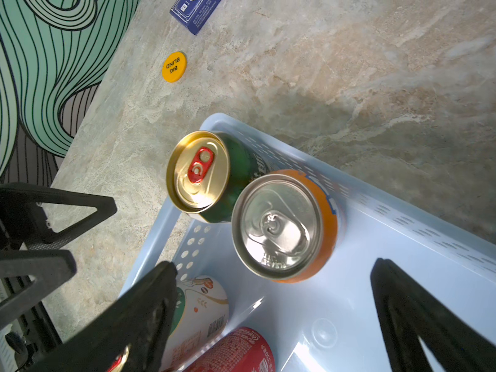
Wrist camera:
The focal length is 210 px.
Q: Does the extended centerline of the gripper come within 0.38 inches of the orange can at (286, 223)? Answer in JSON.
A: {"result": false}
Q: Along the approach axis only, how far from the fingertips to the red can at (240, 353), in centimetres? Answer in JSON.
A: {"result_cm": 4.0}
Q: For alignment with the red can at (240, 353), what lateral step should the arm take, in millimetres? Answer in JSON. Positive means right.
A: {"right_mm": -27}
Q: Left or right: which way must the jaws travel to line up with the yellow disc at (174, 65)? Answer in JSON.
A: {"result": "left"}
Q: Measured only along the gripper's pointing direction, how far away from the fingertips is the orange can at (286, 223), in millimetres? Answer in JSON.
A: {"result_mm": 29}
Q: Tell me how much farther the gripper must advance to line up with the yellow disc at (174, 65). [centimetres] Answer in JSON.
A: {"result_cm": 34.6}
